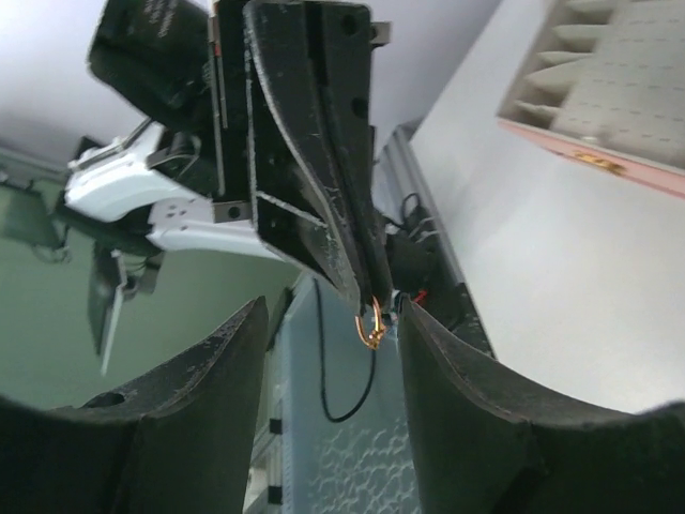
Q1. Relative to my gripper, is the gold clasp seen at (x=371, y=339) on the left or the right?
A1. right

